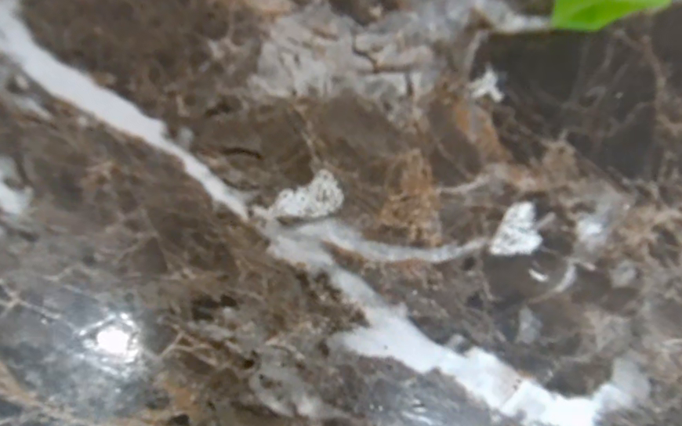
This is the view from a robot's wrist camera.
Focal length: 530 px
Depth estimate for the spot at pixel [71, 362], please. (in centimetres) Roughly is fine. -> 9
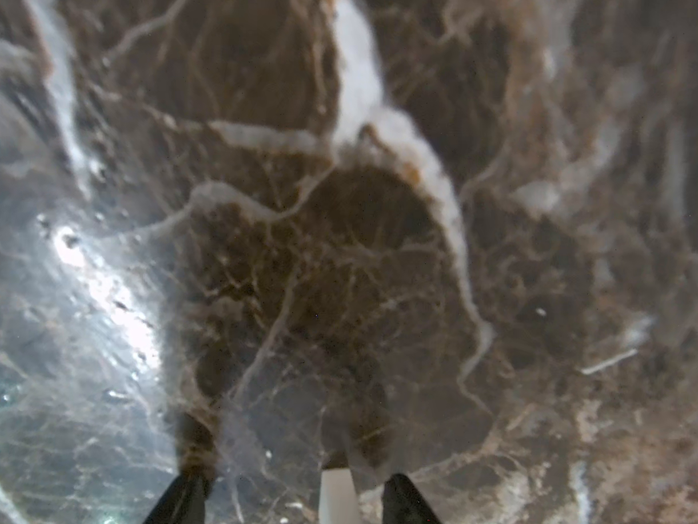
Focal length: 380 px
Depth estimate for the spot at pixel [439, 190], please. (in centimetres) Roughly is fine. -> 7
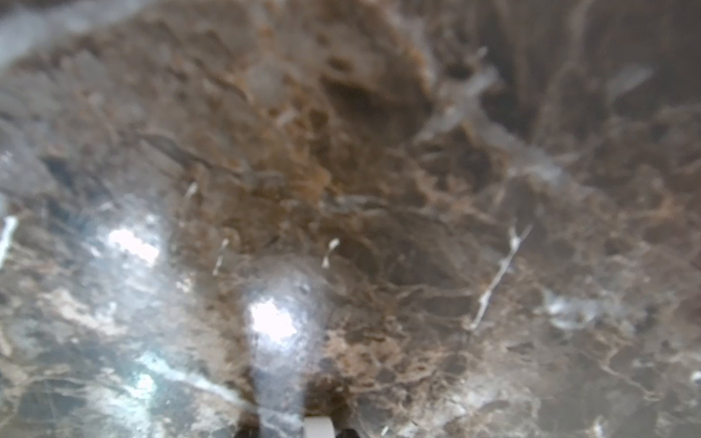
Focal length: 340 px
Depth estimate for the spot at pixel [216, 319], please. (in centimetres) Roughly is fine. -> 7
